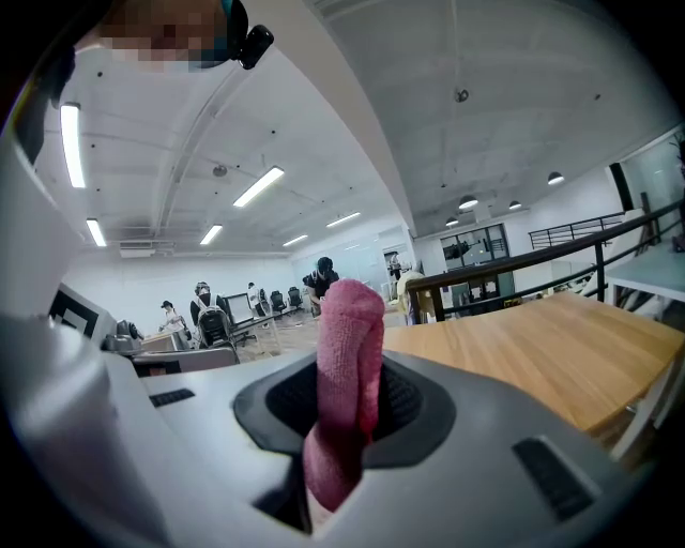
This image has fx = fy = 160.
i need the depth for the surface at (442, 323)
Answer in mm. 826 millimetres
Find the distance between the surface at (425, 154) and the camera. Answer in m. 3.136 metres
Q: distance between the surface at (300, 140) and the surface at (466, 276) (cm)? 326.1 centimetres
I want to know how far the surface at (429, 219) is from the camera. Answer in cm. 583.2 centimetres
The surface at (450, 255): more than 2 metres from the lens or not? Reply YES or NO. YES
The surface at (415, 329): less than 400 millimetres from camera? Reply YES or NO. NO
